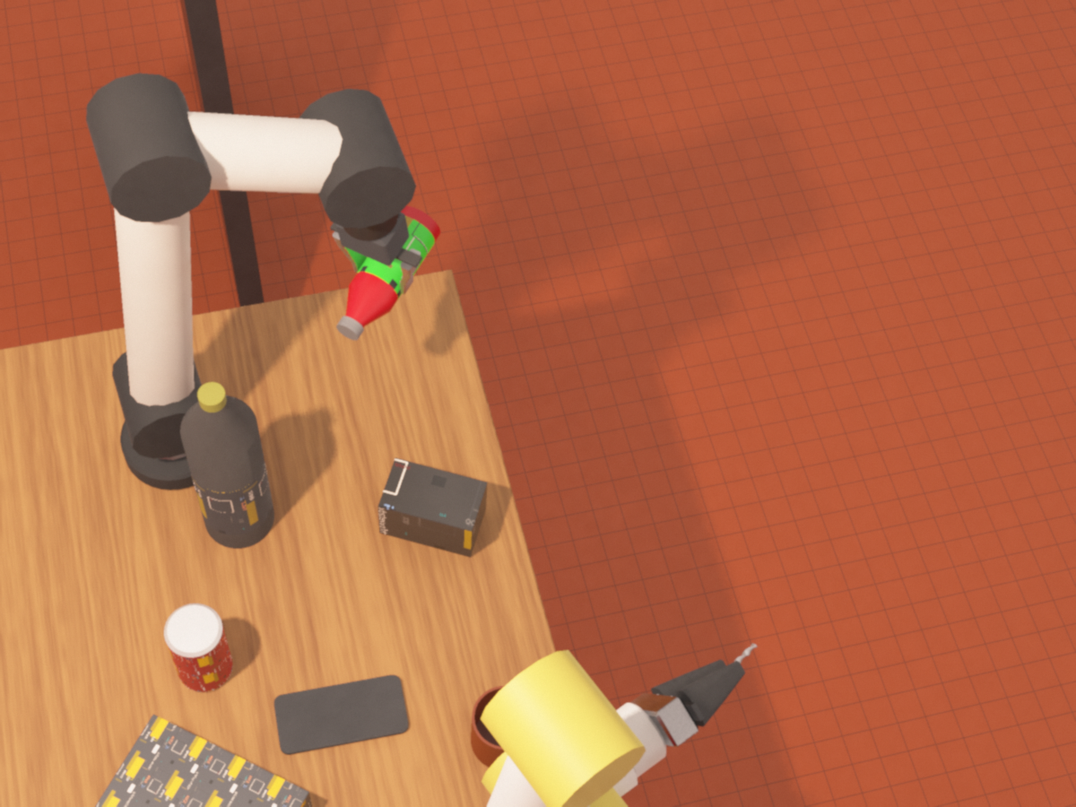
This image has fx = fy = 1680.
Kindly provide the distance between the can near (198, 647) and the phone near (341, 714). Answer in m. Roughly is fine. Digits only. 0.2
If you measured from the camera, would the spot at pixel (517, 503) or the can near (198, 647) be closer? can near (198, 647)
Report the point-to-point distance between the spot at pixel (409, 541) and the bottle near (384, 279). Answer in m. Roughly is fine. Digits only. 0.4
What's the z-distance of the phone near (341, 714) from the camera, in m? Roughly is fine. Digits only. 2.0
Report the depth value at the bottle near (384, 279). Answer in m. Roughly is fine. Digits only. 2.0
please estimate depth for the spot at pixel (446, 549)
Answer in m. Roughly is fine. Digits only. 2.1
